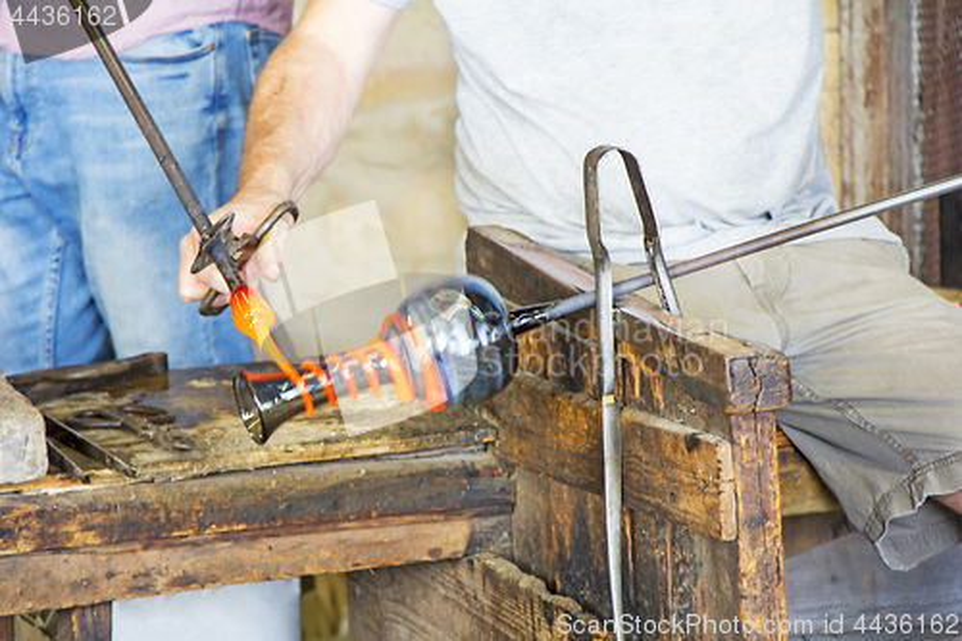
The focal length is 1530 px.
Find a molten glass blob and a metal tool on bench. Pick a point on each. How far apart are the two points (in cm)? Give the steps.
Molten glass blob: pixel (403, 358), depth ≈ 129.2 cm
Metal tool on bench: pixel (608, 347), depth ≈ 131.5 cm
Difference across the image ≈ 17.6 cm
Depth difference = 131.5 − 129.2 = 2.3 cm
Straight-line distance = √(difference across the image² + depth difference²) = √(17.6² + 2.3²) = 17.7 cm
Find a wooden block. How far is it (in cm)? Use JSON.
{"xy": [637, 328], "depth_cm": 135.9}
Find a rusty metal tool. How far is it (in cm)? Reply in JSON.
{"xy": [135, 424], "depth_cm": 166.4}
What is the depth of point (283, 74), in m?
1.897
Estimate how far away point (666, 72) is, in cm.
179.8
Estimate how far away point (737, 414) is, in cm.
125.8
